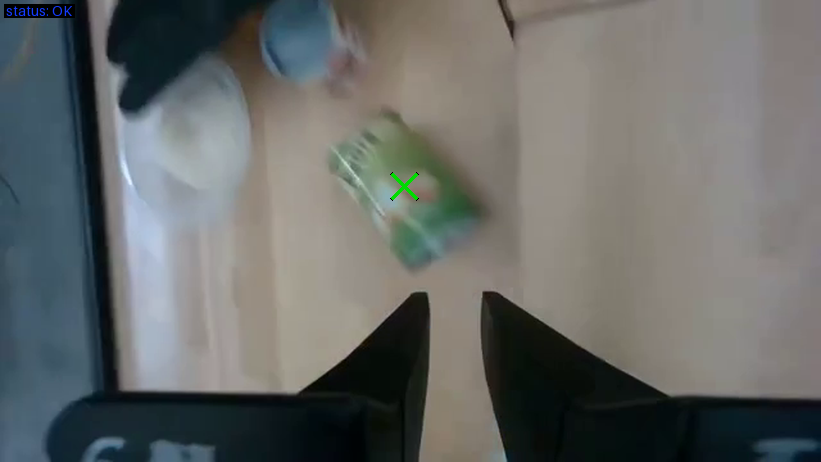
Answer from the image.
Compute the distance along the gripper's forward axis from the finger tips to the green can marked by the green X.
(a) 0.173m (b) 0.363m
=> a
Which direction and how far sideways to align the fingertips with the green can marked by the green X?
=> Left 0.017m.
